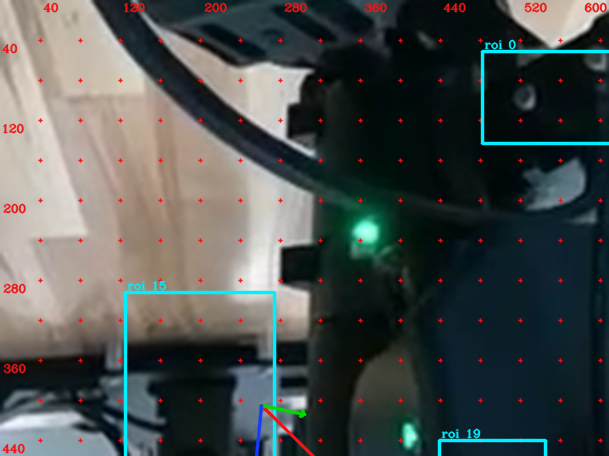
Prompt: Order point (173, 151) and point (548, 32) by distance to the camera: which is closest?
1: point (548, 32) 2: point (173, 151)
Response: 1

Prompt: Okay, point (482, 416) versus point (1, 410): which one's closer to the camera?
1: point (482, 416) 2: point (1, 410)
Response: 1

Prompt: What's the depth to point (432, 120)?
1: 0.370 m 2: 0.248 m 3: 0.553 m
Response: 2

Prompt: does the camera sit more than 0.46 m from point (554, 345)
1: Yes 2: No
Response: 2

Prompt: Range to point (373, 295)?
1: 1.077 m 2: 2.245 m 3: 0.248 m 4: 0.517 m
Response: 3

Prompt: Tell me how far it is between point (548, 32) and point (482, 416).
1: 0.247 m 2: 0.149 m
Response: 1

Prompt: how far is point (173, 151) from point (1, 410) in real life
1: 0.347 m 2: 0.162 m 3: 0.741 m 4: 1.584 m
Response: 1

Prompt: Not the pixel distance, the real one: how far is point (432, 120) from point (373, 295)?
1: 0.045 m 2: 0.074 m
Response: 1

